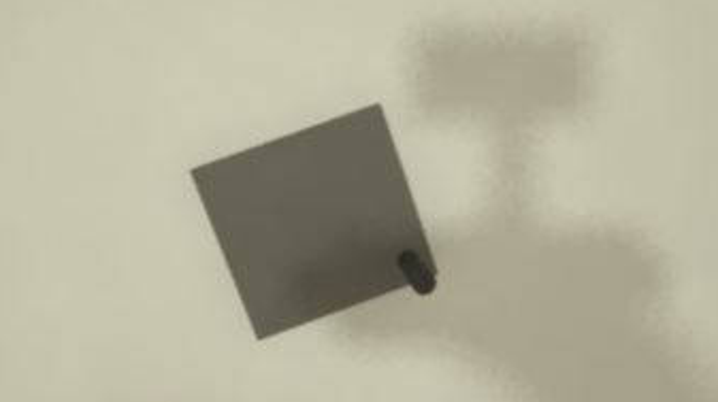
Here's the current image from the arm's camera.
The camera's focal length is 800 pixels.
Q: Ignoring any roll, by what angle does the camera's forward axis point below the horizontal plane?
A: 80 deg.
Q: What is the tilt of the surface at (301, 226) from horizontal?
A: 0 deg.
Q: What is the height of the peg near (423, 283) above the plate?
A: 6 cm.
